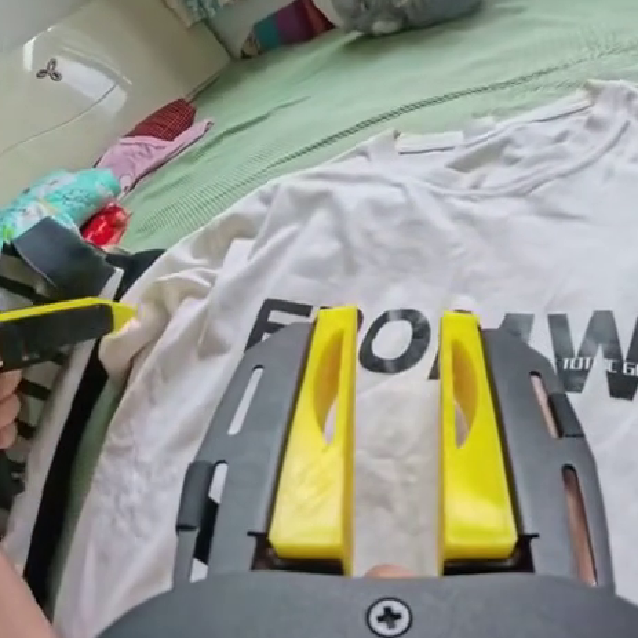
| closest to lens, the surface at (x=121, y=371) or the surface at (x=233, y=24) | the surface at (x=121, y=371) |
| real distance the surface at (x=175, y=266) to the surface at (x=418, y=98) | 0.368 m |
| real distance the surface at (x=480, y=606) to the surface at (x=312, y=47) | 1.456 m |
